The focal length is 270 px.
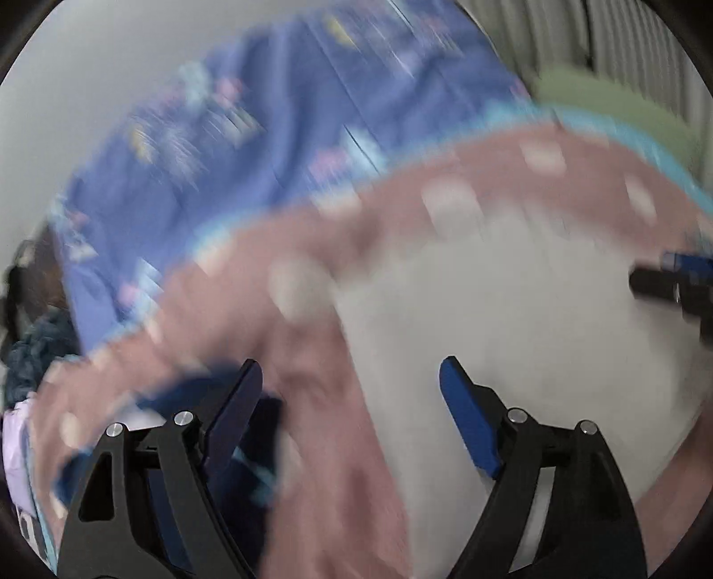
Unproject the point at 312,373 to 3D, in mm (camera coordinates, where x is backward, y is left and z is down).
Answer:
(-245, 38, 78)

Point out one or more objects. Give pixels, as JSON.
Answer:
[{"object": "green cushion", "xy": [615, 107]}]

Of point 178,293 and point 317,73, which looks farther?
point 317,73

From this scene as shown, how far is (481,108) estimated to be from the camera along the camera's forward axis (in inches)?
20.45

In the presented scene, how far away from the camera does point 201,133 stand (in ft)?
1.62

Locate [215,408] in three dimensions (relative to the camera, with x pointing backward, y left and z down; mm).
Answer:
(-76, 45, 39)

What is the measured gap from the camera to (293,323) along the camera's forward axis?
267mm

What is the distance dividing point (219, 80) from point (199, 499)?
0.74 meters

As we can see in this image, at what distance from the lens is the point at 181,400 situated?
18.2cm

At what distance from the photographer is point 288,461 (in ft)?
0.59

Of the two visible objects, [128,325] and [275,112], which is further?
[275,112]

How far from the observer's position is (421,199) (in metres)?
0.32

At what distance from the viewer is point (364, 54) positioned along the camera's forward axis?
0.50m

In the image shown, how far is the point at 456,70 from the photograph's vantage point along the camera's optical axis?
513 millimetres

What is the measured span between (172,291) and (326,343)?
0.853ft

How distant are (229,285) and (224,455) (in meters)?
0.26

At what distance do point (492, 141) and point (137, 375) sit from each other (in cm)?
69.9

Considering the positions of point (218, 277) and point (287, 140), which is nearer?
point (218, 277)
